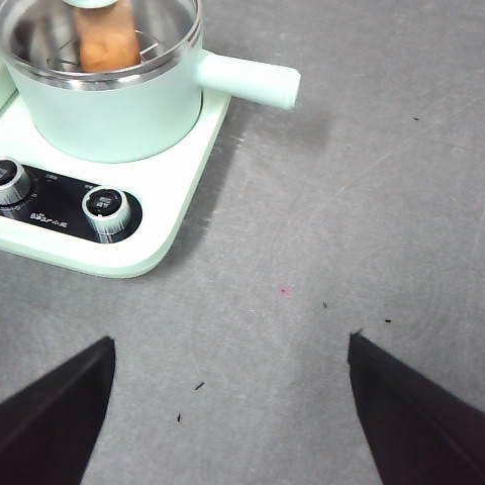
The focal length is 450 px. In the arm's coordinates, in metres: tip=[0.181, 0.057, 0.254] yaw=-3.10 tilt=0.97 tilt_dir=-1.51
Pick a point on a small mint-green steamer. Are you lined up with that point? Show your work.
Small mint-green steamer: at (123, 115)
Where the gripper would land if lowered vertically: (238, 474)
Offset right in the image ≈ -0.084 m
Offset up in the image ≈ 0.225 m
Image right, in the arm's axes = (cos(yaw), sin(yaw)) = (cos(-3.10), sin(-3.10)) = (-0.999, -0.042)
Image up, in the arm's axes = (-sin(yaw), cos(yaw)) = (0.042, -0.999)
Move = offset right * image right + offset up * image up = -0.084 * (-0.999, -0.042) + 0.225 * (0.042, -0.999) = (0.093, -0.221) m
Goal = tip + move = (0.181, 0.057) + (0.093, -0.221) = (0.274, -0.164) m
Length of the move = sqrt(0.093^2 + (-0.221)^2) = 0.240 m
Lined up (within 0.02 m)? 0.240 >= 0.02, so no
